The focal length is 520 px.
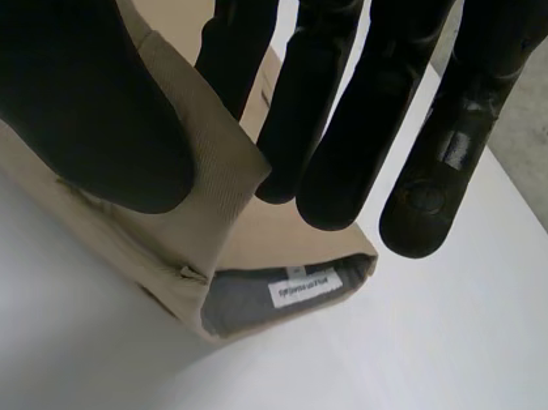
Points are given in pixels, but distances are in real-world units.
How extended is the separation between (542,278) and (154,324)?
0.562 meters

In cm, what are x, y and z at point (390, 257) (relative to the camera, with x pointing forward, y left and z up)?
(46.7, -10.5, -4.8)

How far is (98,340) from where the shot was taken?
258 mm

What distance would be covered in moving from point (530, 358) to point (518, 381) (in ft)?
0.169

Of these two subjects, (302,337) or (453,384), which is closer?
(302,337)

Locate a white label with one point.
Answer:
(305, 289)

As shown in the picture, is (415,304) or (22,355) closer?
(22,355)

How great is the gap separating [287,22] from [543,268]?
18.01 inches

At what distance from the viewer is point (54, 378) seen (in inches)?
9.27

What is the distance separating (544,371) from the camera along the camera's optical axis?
1.784 ft

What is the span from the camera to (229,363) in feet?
0.986

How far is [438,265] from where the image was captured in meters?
0.513

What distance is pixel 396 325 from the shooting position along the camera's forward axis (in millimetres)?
420

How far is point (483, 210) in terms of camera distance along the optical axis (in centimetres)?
65.9

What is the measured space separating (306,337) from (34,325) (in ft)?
0.588

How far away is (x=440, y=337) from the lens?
1.480ft

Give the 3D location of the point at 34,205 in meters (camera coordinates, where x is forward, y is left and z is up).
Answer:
(0.276, 0.131, 0.000)

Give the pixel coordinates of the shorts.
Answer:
(220,213)

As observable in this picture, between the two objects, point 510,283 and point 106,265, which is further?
point 510,283
